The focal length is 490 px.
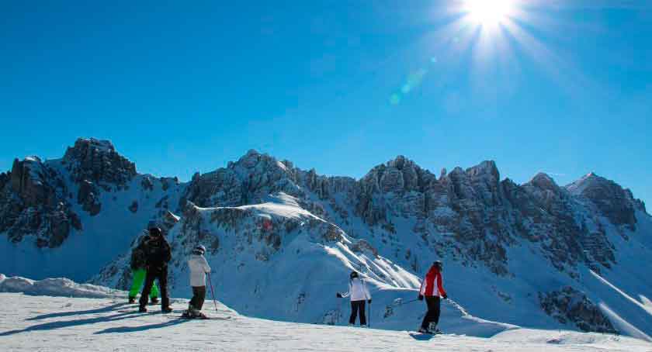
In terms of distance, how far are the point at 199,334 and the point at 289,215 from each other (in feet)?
181

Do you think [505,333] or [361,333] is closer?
[361,333]

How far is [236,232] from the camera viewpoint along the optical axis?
6378 centimetres

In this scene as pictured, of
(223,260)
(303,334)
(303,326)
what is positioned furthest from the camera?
(223,260)

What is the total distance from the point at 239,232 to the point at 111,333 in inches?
2092

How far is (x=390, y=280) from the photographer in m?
61.2

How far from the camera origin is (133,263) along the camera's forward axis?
16.5m

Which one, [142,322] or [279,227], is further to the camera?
[279,227]

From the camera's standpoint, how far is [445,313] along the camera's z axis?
31719 millimetres

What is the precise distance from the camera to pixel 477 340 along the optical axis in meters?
12.4

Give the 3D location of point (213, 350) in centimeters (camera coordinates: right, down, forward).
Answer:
(-207, 320, 902)

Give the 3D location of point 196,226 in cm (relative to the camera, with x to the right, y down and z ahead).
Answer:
(-1734, 672, 6612)

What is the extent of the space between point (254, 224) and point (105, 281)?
28229 millimetres

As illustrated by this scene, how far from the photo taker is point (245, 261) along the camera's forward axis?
193ft

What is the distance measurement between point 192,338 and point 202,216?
58595 mm

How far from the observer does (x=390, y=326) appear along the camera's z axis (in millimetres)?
33156

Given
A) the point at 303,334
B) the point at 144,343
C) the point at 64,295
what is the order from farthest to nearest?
the point at 64,295, the point at 303,334, the point at 144,343

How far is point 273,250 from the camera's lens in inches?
2355

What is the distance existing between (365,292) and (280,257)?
39.7m

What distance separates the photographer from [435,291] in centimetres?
1496

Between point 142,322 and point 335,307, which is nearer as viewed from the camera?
point 142,322

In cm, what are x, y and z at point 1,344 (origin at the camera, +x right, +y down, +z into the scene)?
(-597, 310, 905)

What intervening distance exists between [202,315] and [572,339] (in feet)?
45.0
